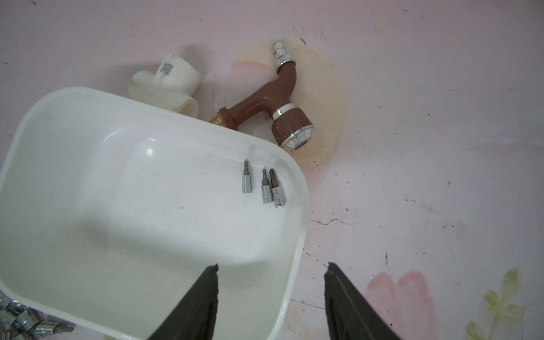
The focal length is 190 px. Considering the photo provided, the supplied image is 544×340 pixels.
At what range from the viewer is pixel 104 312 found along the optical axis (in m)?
0.152

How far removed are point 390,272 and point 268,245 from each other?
134 mm

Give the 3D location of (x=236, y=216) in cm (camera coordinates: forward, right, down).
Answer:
(20.8, -3.6, 5.2)

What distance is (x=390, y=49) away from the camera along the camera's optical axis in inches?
8.66

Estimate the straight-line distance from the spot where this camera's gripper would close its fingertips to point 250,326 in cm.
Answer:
10.2

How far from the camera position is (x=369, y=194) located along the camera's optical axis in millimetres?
210

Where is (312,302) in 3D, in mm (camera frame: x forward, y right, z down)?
(204, 46, 136)

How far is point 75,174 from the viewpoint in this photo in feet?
0.659

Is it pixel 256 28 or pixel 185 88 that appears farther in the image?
pixel 256 28

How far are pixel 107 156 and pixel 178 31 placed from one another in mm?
157

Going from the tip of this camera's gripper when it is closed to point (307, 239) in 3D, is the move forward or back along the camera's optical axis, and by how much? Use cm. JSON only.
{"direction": "forward", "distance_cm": 11.3}

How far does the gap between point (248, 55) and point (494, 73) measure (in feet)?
0.925

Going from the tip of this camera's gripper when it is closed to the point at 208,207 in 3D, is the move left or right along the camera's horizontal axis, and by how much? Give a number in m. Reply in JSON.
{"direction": "left", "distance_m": 0.067}

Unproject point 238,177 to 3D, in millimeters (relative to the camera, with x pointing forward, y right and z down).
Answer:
(210, -34, 12)

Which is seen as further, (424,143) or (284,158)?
(424,143)

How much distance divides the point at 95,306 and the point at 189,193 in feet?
0.362

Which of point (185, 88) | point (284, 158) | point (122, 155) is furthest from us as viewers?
point (122, 155)

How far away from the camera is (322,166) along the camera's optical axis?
0.213 metres

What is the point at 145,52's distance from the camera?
0.225 m

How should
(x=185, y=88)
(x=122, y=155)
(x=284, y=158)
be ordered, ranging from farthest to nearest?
(x=122, y=155) > (x=185, y=88) > (x=284, y=158)

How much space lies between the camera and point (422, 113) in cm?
21.5

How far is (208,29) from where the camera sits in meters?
0.225

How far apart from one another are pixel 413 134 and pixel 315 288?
0.631 feet

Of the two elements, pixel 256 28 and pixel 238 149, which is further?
pixel 256 28

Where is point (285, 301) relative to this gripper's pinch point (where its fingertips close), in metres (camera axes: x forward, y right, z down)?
(0.046, 0.011, 0.043)

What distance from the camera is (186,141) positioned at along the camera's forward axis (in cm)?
21.0
